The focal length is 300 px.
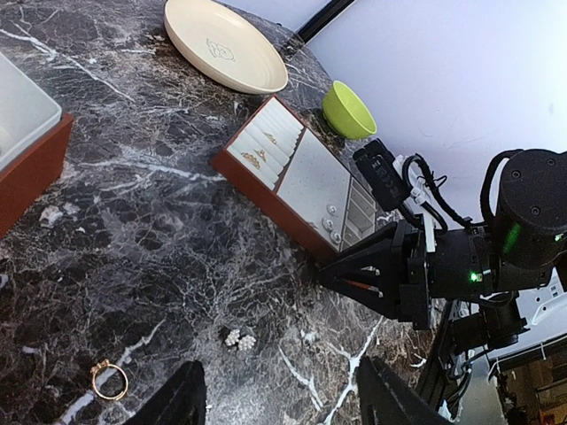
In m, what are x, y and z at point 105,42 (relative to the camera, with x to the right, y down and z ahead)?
(-0.173, -0.175, 0.242)

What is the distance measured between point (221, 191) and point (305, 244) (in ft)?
0.321

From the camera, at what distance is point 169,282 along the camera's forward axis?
0.193 metres

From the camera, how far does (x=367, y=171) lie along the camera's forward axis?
21.7 cm

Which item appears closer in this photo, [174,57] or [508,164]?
[508,164]

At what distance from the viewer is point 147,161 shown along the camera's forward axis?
0.732 feet

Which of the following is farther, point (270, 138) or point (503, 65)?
point (503, 65)

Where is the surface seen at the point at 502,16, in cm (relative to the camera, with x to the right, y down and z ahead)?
(49.8, -43.4, 43.6)

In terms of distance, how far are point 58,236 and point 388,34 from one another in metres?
0.761

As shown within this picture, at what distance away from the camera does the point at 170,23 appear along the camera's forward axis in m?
0.282

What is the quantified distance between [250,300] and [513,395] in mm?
4243

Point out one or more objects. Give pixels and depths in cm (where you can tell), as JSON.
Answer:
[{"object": "small pearl cluster earring", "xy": [239, 337], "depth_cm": 20.9}, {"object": "gold ring", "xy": [108, 379]}]

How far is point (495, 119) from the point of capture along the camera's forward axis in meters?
0.513

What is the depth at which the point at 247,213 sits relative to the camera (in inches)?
10.76

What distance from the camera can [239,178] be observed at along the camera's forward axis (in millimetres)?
271

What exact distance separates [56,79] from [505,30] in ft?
2.569

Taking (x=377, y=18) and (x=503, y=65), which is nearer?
(x=503, y=65)

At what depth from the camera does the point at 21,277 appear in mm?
126
